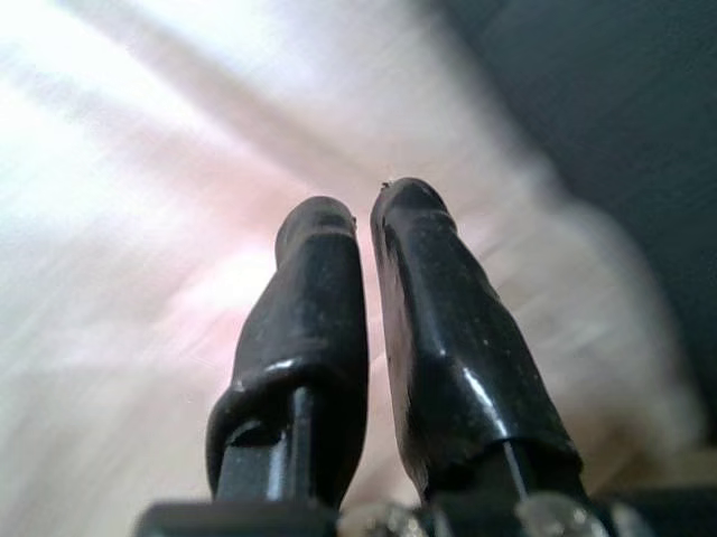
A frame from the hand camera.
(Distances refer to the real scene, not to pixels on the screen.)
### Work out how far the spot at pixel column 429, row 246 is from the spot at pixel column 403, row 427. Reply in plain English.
Roughly 2.8 cm.

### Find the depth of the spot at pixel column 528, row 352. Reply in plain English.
About 6.3 cm.

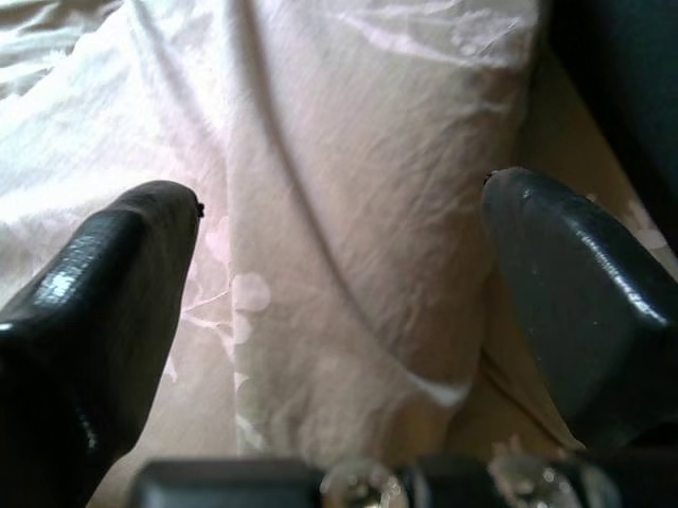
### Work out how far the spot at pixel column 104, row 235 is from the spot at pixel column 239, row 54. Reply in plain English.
Roughly 21.8 cm.

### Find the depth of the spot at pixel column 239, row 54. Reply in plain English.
About 24.9 cm.

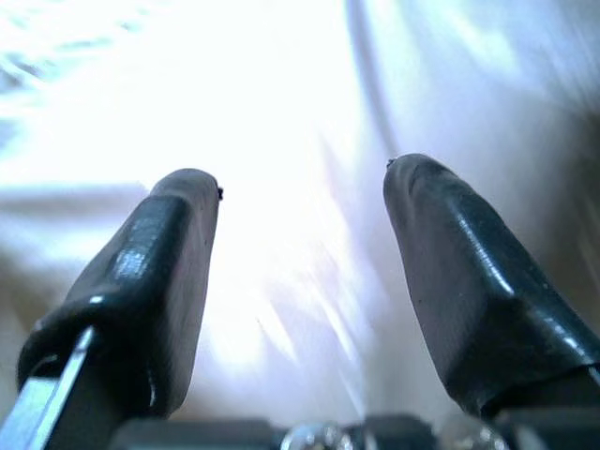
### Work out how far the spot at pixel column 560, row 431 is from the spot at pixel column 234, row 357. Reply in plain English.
Roughly 13.7 cm.

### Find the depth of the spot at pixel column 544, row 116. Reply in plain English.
About 20.0 cm.

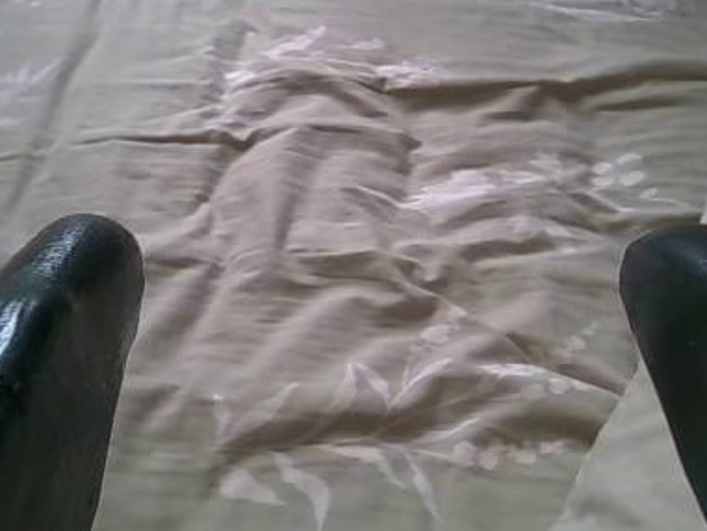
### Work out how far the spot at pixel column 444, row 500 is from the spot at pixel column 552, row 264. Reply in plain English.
Roughly 18.7 cm.

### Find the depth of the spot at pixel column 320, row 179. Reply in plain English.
About 55.9 cm.

